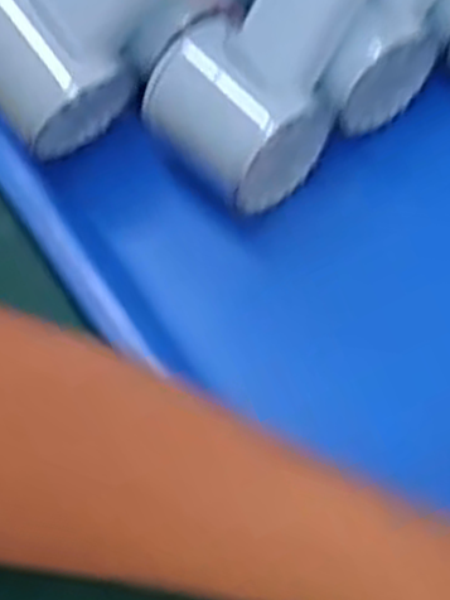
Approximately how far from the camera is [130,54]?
0.432 meters

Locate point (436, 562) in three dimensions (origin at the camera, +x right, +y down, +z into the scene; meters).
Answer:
(0.061, 0.076, 0.282)

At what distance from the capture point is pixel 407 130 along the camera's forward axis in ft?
1.484

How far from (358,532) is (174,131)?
0.194m

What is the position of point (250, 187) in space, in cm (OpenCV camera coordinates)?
(1.1, -4.4, 41.3)

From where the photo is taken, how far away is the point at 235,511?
0.299 metres

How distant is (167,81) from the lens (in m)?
0.418

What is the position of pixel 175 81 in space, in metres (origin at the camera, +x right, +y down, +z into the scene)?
(-0.018, -0.085, 0.418)

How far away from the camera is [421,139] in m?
0.452

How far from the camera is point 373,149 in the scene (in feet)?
1.500

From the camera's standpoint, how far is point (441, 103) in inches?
17.61

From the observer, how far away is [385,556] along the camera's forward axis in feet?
0.941

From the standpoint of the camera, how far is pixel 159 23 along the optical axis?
0.421 meters
